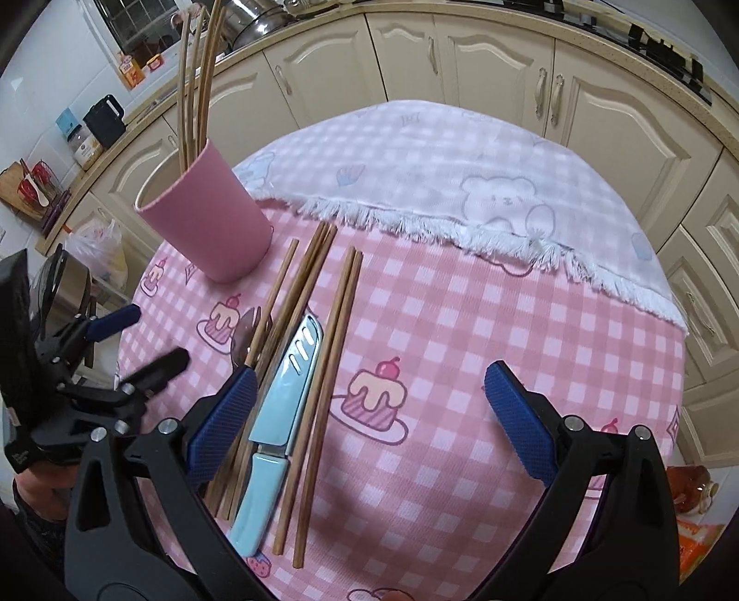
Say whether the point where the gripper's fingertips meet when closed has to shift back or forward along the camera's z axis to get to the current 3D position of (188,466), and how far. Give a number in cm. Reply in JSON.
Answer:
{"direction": "back", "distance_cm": 7.4}

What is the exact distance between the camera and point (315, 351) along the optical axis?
0.182 meters

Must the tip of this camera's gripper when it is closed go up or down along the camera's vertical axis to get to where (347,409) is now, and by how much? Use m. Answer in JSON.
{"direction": "down", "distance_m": 0.041}

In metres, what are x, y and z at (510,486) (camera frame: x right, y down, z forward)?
(0.079, 0.115, 0.118)

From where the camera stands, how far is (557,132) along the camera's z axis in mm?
512

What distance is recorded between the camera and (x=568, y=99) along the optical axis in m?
0.418

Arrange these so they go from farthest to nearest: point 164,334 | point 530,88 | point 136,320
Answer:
point 530,88 → point 164,334 → point 136,320

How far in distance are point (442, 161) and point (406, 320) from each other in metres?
0.156

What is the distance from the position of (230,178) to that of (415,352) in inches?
7.31

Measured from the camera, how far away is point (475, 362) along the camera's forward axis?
0.160m

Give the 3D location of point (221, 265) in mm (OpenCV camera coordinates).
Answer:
(-128, -16, 217)

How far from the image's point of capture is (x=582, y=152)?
0.481 meters

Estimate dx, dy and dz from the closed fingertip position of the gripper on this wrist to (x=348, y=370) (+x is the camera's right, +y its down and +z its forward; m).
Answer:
(-0.017, 0.018, 0.047)

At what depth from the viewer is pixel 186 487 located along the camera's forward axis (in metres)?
0.043

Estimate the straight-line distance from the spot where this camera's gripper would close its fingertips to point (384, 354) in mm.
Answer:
49

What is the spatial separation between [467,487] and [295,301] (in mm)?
174

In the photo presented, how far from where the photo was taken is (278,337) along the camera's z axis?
197 millimetres

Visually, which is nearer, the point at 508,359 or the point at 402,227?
the point at 508,359

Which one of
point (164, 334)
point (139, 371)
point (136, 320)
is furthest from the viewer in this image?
point (164, 334)

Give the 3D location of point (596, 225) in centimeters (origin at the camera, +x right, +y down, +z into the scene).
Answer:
(18.1, -4.8, 17.5)

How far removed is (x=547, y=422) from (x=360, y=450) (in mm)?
117

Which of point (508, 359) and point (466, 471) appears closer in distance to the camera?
point (466, 471)

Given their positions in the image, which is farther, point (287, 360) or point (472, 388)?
point (287, 360)

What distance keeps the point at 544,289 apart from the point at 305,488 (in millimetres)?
203

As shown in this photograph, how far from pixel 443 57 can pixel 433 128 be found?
0.677 metres

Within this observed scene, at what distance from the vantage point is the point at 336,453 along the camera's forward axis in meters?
0.152

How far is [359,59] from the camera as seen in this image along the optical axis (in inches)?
35.97
